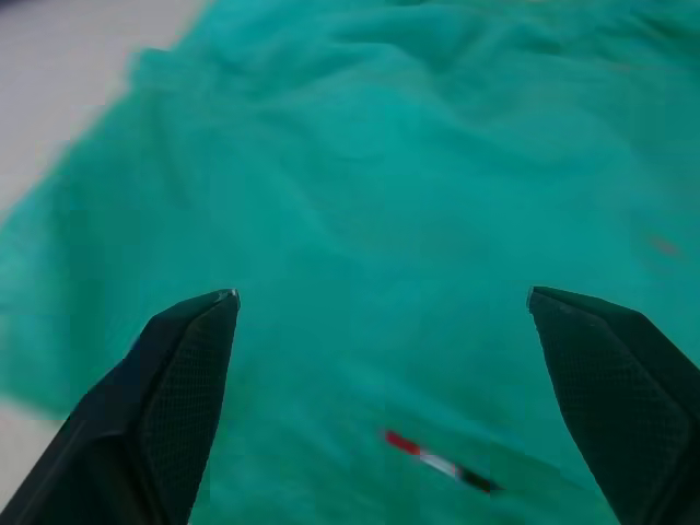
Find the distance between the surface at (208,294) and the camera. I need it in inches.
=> 4.0
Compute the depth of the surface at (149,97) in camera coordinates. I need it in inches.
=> 10.2
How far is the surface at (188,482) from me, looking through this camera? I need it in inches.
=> 2.9
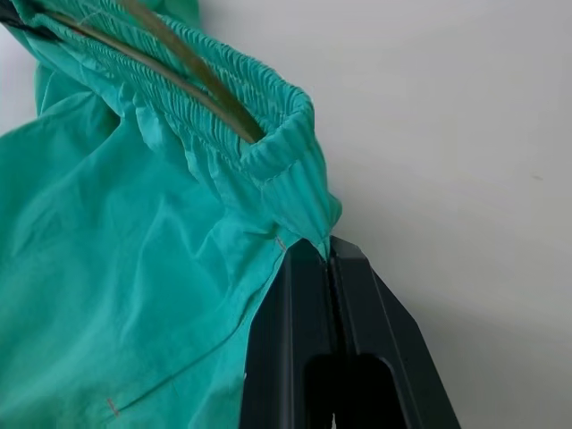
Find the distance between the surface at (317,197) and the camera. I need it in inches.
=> 3.0
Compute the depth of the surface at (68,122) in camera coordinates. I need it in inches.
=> 8.0
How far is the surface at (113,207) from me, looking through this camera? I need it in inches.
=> 7.1
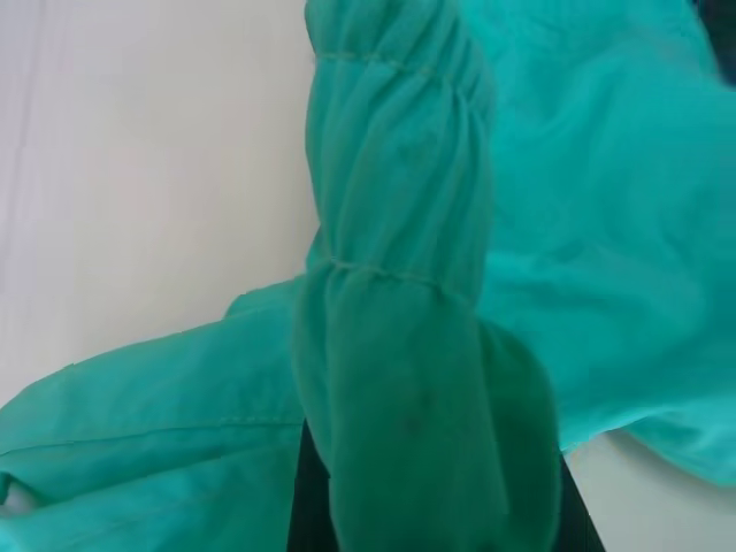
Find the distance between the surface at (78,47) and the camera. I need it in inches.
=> 12.6
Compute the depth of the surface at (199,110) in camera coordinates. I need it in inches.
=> 10.7
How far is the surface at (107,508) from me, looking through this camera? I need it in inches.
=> 4.8
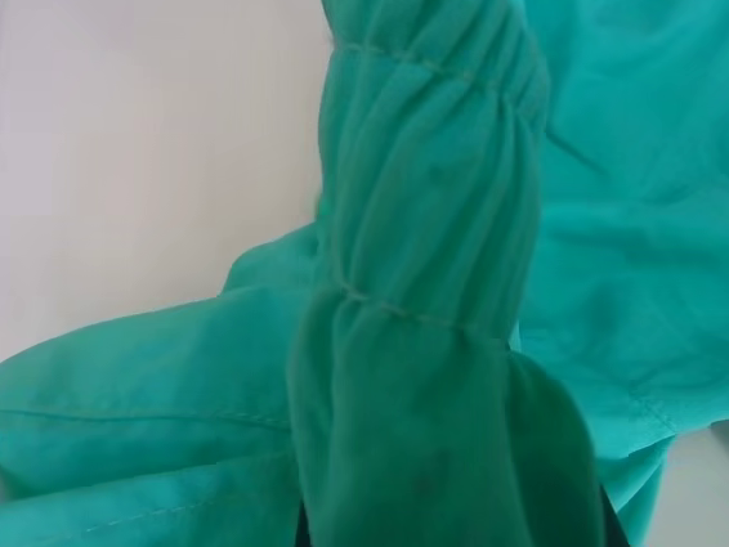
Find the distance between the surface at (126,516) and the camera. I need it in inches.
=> 4.2
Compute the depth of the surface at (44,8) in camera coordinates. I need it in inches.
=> 11.2
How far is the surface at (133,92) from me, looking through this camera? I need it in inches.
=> 9.6
